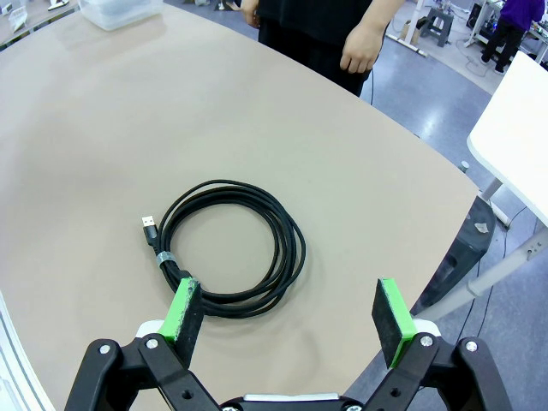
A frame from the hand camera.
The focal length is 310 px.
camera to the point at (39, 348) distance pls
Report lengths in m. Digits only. 0.235
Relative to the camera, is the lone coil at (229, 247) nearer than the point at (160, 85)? Yep
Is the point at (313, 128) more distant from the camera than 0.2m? Yep
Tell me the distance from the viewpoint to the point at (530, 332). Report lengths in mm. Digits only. 1107
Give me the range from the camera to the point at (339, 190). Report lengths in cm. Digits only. 37.8
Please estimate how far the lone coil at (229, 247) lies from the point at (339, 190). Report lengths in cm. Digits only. 15.3
